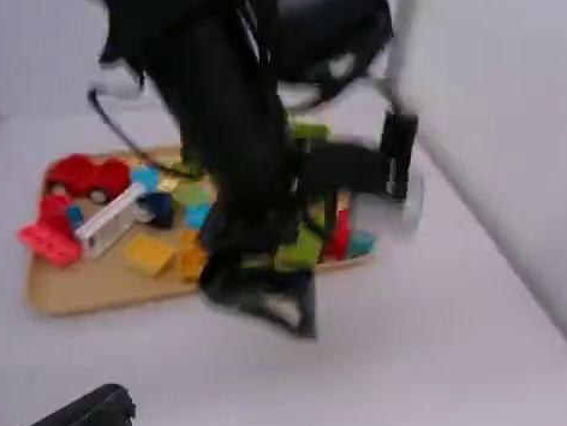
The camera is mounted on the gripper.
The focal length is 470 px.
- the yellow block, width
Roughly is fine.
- 54 millimeters
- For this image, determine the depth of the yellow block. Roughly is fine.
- 513 millimeters
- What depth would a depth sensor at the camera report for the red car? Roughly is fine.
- 577 millimeters
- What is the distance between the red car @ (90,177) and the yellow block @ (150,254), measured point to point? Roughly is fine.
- 152 millimeters
